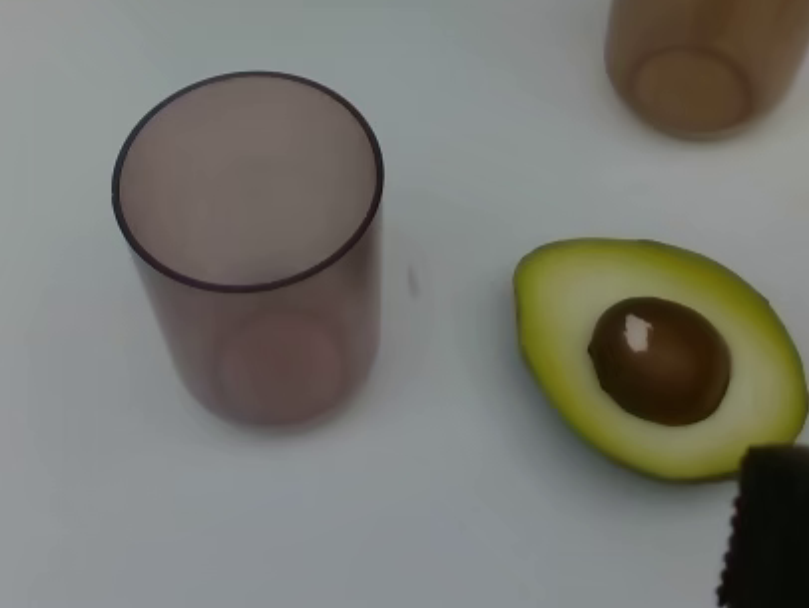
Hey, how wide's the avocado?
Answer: 7.6 cm.
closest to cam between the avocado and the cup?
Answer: The avocado.
